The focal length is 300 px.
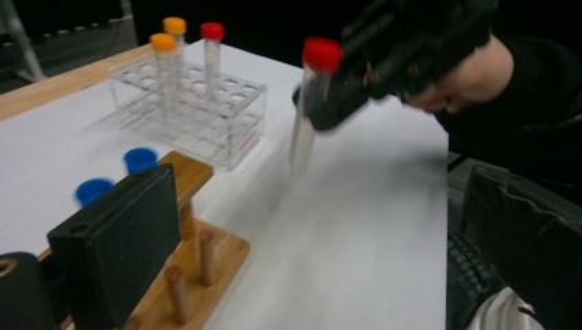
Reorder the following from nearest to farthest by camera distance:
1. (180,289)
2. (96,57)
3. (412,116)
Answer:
(180,289), (412,116), (96,57)

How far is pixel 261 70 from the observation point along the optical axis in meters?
0.542

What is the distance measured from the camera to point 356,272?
25.8cm

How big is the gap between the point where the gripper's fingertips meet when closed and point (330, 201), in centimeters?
20.9

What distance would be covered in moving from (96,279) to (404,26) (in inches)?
8.87

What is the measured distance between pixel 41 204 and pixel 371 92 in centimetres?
29.7

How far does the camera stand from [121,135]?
35.2cm

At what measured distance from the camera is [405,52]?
0.598 ft

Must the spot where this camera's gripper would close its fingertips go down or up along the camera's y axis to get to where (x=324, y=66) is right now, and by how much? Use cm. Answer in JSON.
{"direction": "up", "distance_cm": 6.3}

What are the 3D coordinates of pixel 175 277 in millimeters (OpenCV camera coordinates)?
(-62, 60, 159)

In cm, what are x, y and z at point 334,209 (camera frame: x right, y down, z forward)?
(4.5, 4.6, 31.0)

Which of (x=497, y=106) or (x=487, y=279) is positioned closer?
(x=497, y=106)

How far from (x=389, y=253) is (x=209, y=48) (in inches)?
10.88

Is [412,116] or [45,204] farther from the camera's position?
[412,116]

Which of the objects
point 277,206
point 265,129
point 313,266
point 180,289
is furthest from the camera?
point 265,129

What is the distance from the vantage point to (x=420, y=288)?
0.836 feet

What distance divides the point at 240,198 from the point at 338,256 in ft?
0.365

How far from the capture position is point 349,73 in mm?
215

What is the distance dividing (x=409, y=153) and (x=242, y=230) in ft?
0.841

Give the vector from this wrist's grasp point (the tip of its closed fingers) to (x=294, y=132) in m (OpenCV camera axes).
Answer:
(-0.007, -0.030, 0.097)

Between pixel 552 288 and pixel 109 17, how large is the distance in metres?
2.891

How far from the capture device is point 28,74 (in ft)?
5.030

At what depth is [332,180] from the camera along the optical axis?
0.344 metres

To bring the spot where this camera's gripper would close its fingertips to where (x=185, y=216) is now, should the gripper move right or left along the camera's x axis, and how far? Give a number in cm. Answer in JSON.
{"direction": "left", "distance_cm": 8.8}

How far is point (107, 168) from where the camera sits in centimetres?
31.1

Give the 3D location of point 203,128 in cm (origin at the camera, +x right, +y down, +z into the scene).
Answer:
(-9.3, -3.9, 31.9)
